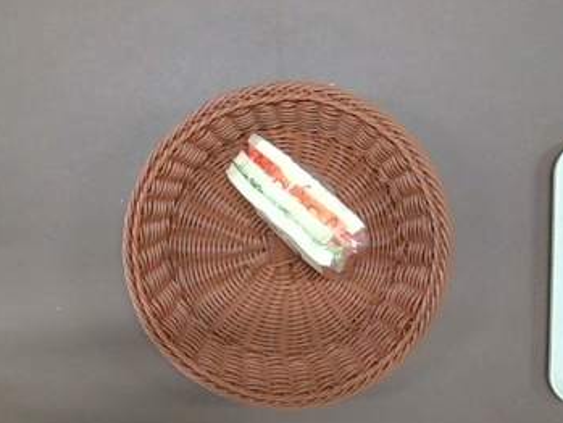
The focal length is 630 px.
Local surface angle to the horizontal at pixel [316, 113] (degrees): 60
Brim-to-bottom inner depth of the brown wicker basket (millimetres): 45
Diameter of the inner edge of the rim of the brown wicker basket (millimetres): 276
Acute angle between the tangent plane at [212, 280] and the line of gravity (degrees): 88
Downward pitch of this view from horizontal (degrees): 86
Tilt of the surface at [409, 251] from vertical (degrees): 39
